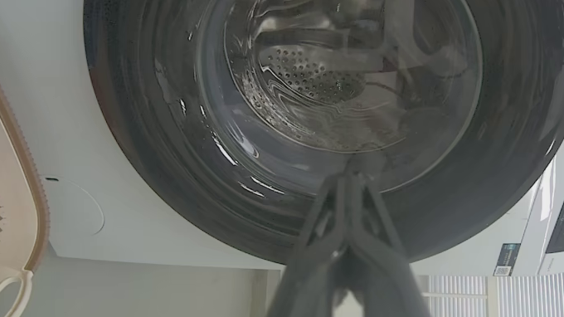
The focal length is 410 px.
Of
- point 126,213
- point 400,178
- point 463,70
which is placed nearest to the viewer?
point 463,70

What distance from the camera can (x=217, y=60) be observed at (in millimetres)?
496

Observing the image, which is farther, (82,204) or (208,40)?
(82,204)

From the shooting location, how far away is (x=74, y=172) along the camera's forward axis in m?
0.59

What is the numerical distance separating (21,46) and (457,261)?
1.996 feet

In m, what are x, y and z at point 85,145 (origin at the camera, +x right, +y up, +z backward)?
(-0.246, 0.016, -0.561)

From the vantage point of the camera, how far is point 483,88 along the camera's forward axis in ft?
1.32

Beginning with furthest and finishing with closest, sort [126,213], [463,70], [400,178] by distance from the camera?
1. [126,213]
2. [400,178]
3. [463,70]

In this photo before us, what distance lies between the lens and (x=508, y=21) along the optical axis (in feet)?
1.15

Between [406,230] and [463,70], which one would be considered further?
[406,230]

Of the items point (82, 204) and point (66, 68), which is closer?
point (66, 68)

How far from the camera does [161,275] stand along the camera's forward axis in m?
1.08

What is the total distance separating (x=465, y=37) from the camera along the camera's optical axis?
39.5 cm

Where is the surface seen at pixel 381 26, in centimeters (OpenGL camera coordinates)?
(10.9, 14.6, -43.8)

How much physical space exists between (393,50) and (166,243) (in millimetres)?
431

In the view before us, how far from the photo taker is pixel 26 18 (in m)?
0.48

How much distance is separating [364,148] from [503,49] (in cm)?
21.1

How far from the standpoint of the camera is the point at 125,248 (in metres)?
0.66

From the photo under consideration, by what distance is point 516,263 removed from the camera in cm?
54.1

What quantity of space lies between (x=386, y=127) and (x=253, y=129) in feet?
0.56

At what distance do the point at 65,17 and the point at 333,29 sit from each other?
285 mm

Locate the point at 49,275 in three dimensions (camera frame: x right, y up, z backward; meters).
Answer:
(-0.381, -0.194, -0.733)

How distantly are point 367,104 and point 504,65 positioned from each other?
0.557 feet
